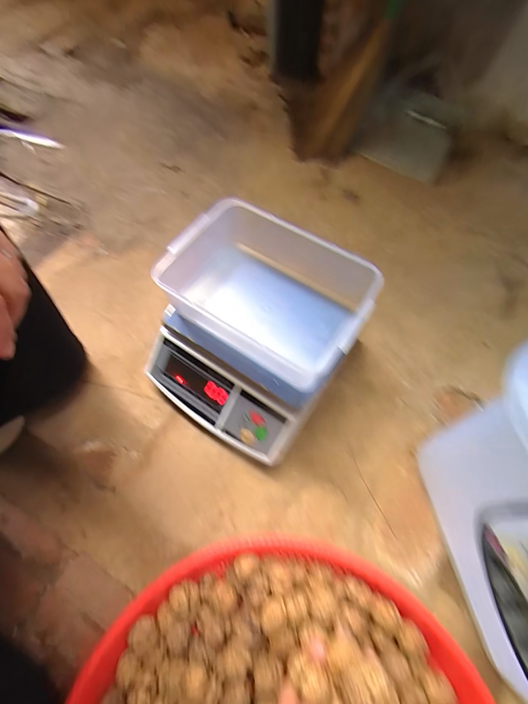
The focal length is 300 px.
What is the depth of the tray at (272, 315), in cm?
44.7
